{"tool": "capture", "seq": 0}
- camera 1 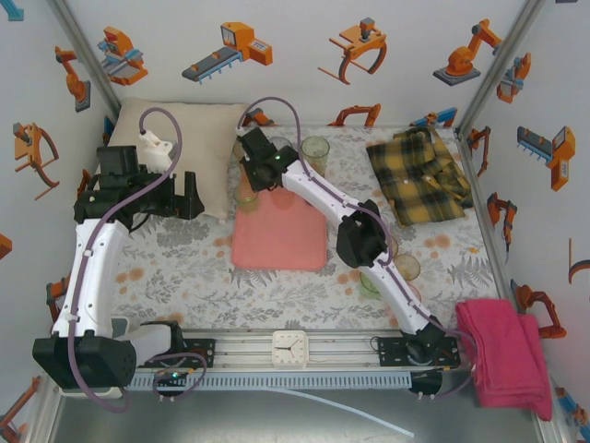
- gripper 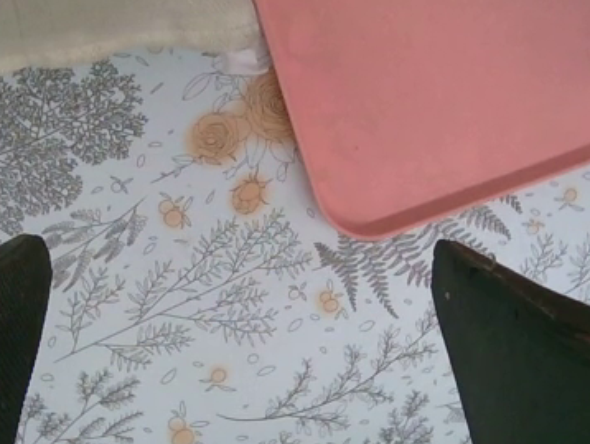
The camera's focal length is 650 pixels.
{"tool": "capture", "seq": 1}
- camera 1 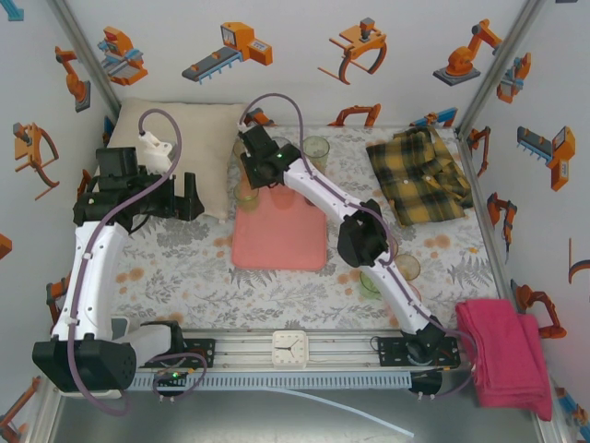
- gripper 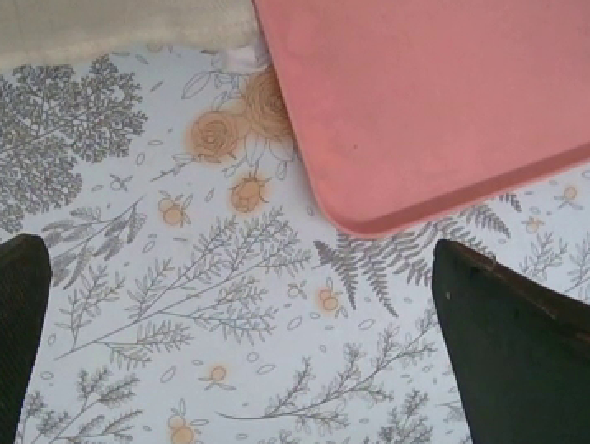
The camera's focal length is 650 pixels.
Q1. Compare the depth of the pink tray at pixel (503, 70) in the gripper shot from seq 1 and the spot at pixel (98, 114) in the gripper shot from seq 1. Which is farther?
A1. the pink tray at pixel (503, 70) in the gripper shot from seq 1

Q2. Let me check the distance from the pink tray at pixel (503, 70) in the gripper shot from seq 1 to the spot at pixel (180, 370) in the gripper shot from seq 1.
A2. ~0.268 meters

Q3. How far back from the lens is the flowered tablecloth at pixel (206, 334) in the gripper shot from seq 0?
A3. Approximately 0.383 meters.

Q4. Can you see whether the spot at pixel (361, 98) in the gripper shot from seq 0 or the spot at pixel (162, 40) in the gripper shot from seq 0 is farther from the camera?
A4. Looks like the spot at pixel (361, 98) in the gripper shot from seq 0.

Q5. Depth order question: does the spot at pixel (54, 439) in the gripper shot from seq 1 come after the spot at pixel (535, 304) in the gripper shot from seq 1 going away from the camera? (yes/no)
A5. yes

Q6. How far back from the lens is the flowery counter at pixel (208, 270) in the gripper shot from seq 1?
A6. The camera is 0.378 meters from the flowery counter at pixel (208, 270) in the gripper shot from seq 1.

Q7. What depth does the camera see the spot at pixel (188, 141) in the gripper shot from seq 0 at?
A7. I'd say 0.364 meters.

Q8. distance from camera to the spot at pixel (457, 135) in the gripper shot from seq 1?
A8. Estimated at 0.404 meters.

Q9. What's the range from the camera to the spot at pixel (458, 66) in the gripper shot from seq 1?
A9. 0.399 meters.

